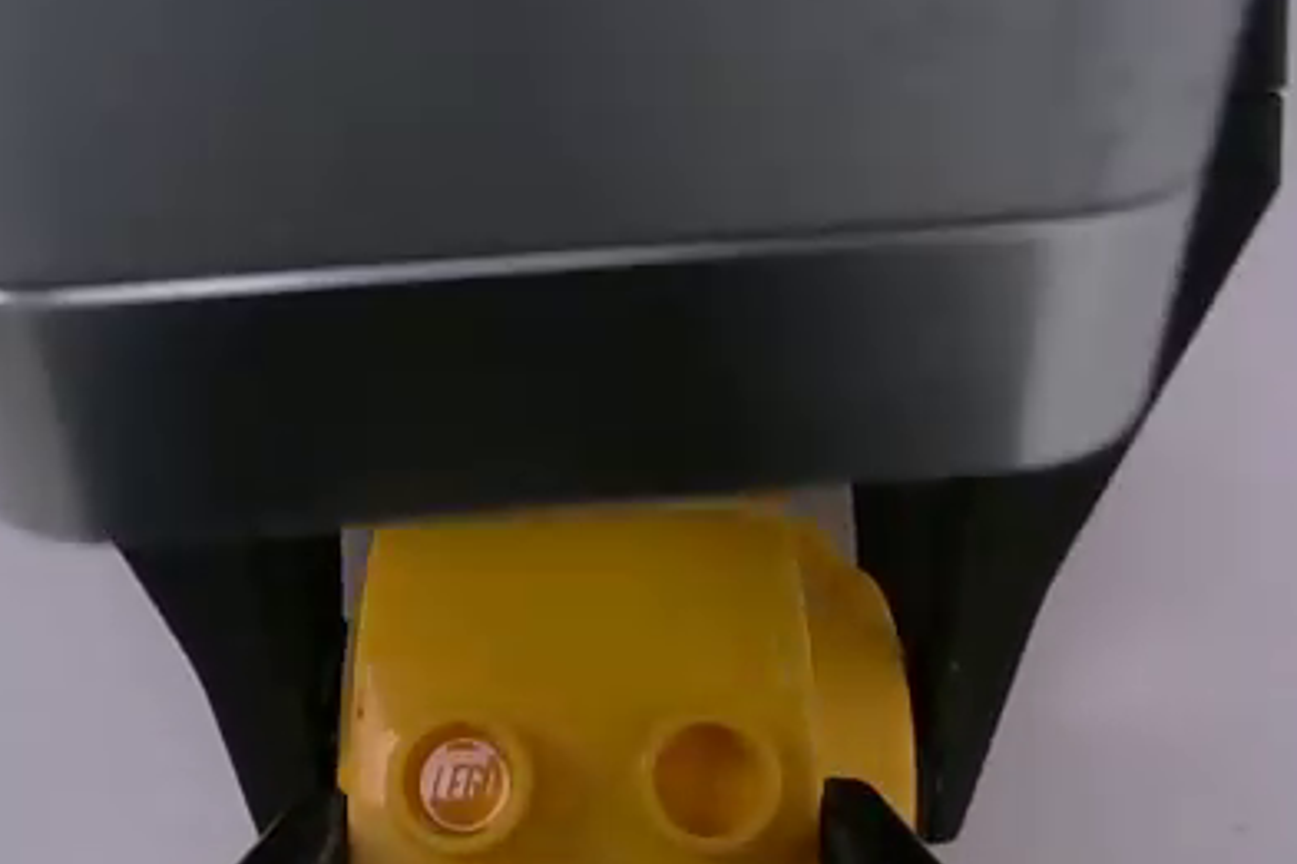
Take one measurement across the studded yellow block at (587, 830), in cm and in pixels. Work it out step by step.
Real size: about 3.1 cm
Edges: (345, 830), (818, 830)
Size in pixels = 818 - 345 = 473 px
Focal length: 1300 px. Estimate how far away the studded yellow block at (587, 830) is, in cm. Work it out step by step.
Distance from the camera = focal length * real size / size in pixels = 1300 * 3.1 / 473 = 8.5 cm
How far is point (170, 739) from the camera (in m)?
0.151
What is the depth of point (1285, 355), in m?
0.177
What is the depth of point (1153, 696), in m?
0.156
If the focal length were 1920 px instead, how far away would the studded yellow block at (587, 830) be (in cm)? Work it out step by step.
Distance from the camera = focal length * real size / size in pixels = 1920 * 3.1 / 473 = 12.6 cm
